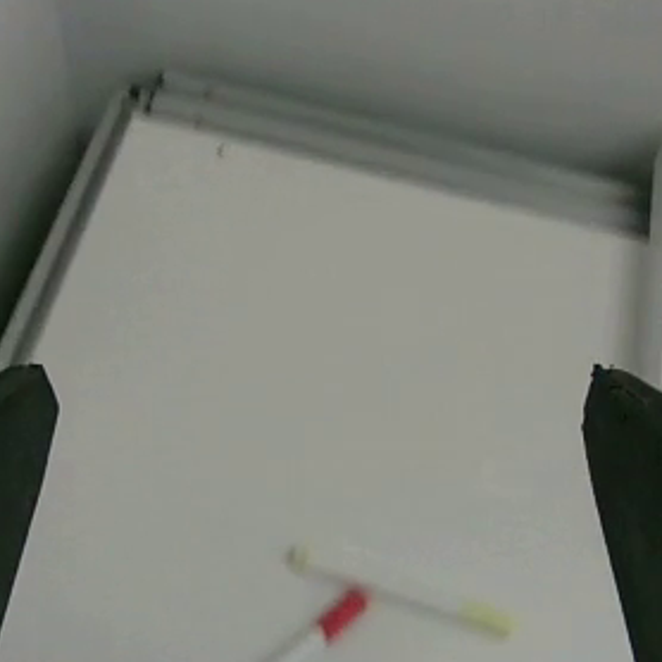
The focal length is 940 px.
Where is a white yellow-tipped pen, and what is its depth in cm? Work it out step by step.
Location: (346, 567)
Edges: (289, 551), (510, 625)
Size in pixels = √((510 - 289)² + (625 - 551)²) = 233 px
True size ≈ 12.6 cm
Depth = focal length × true size / size in pixels = 940 × 12.6 / 233 = 50.8 cm
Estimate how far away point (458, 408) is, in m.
0.57
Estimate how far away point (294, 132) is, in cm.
68.8
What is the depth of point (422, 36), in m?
0.65
